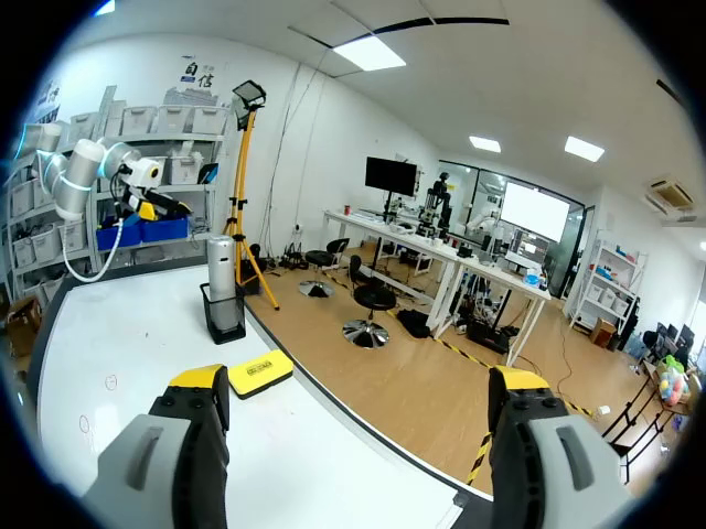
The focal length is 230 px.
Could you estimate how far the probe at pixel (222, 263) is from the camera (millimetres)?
Approximately 348mm
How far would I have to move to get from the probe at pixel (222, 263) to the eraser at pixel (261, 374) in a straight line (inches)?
Approximately 7.6in
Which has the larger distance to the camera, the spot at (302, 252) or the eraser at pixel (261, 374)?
The spot at (302, 252)
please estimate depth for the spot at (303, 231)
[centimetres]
Approximately 306.2cm
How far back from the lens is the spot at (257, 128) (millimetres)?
Approximately 2013mm
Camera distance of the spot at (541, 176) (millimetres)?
Approximately 3785mm
